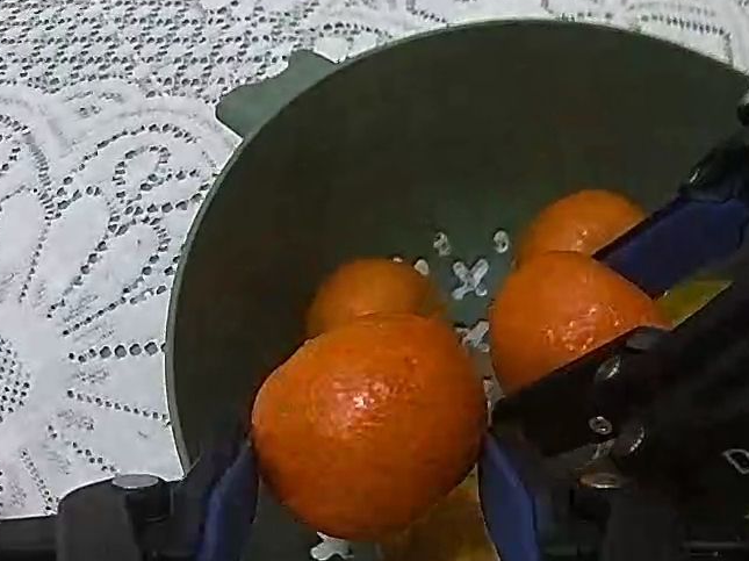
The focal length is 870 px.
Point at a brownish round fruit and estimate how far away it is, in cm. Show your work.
Position in the image: (369, 421)
Edge pixels: (266, 480), (477, 375)
Size in pixels = sqrt((477 - 266)^2 + (480 - 375)^2) = 236 px
Physical size: about 3.9 cm
Depth = focal length * physical size / size in pixels = 870 * 3.9 / 236 = 14.4 cm
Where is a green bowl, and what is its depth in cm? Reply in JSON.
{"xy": [420, 149], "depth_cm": 25.6}
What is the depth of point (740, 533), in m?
0.093
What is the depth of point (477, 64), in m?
0.245
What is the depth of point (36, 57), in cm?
34.3
